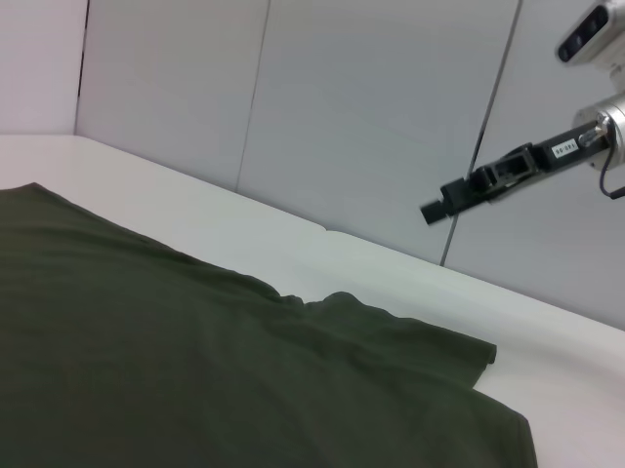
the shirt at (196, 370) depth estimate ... 455 mm.
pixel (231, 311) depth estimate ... 568 mm.
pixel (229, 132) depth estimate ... 1007 mm.
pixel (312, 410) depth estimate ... 436 mm.
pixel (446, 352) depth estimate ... 581 mm.
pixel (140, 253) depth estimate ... 660 mm.
